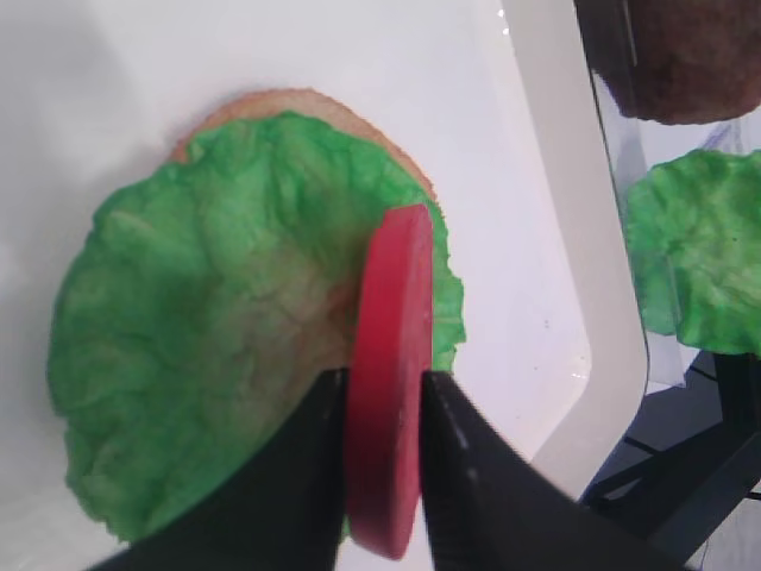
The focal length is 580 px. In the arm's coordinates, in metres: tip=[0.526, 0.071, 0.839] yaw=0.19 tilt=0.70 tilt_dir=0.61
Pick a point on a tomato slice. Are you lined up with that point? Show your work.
Tomato slice: at (390, 381)
Spot straight below the gripper: (295, 355)
Offset right in the image: about -0.013 m (measured parallel to the ground, though from here the point appears right of the landing spot)
Offset up in the image: about 0.010 m (measured parallel to the ground, though from here the point appears below the landing spot)
Image right, in the arm's axes = (cos(yaw), sin(yaw)) = (cos(0.19), sin(0.19)) = (0.982, 0.189)
Image up, in the arm's axes = (-sin(yaw), cos(yaw)) = (-0.189, 0.982)
Move = offset right * image right + offset up * image up = -0.013 * (0.982, 0.189) + 0.010 * (-0.189, 0.982) = (-0.015, 0.007) m
Target = tip + move = (0.526, 0.071) + (-0.015, 0.007) = (0.511, 0.078) m
Length of the move = sqrt((-0.015)^2 + 0.007^2) = 0.017 m
Lined up (within 0.02 m)? 0.017 < 0.02, so yes
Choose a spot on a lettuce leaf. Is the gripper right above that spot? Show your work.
Lettuce leaf: at (226, 356)
Spot straight below the gripper: (295, 355)
Offset right in the image: about -0.018 m
Offset up in the image: about 0.003 m
Image right, in the arm's axes = (cos(yaw), sin(yaw)) = (cos(0.19), sin(0.19)) = (0.982, 0.189)
Image up, in the arm's axes = (-sin(yaw), cos(yaw)) = (-0.189, 0.982)
Move = offset right * image right + offset up * image up = -0.018 * (0.982, 0.189) + 0.003 * (-0.189, 0.982) = (-0.018, 0.000) m
Target = tip + move = (0.526, 0.071) + (-0.018, 0.000) = (0.508, 0.071) m
Length of the move = sqrt((-0.018)^2 + 0.000^2) = 0.018 m
Lined up (within 0.02 m)? 0.018 < 0.02, so yes
